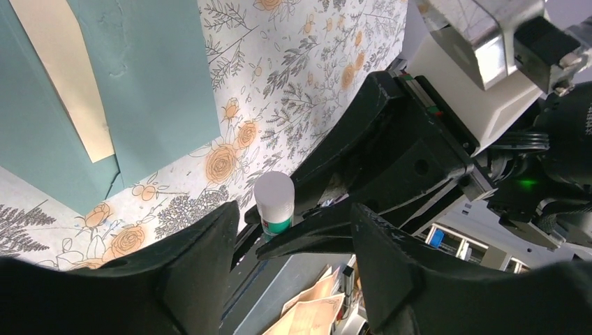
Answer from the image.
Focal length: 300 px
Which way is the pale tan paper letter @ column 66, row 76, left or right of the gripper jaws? left
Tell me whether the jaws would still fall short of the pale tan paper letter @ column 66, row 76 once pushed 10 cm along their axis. nope
